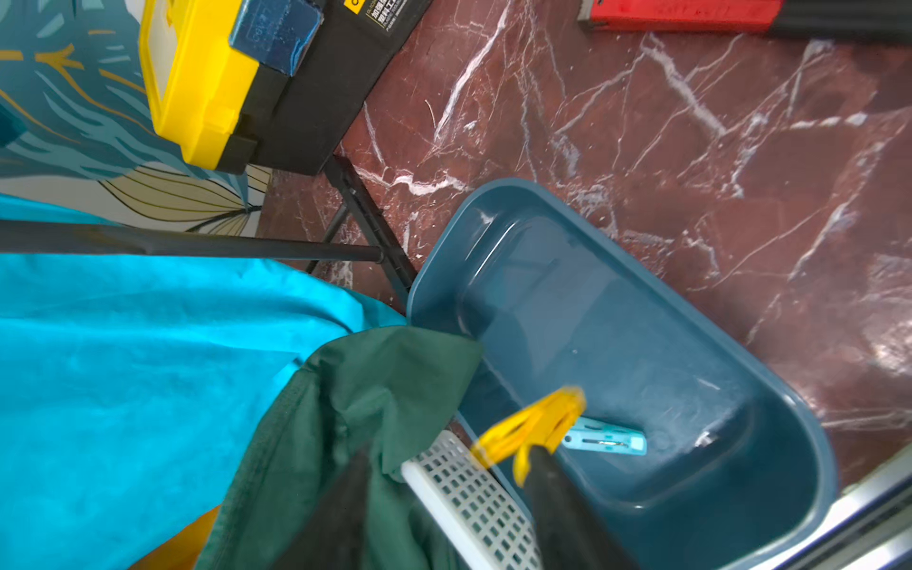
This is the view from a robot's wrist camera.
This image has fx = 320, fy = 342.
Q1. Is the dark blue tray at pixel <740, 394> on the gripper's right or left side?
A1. Right

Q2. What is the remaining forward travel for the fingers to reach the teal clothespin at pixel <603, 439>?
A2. 3.9 inches

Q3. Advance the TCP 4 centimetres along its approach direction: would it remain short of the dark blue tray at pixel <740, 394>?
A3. Yes

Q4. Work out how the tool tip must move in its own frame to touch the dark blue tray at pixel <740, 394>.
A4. Right 7.0 inches, down 2.3 inches, forward 3.4 inches

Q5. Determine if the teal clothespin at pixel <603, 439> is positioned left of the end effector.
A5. No

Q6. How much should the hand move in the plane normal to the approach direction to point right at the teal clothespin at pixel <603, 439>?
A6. Right 4.4 inches, down 4.4 inches

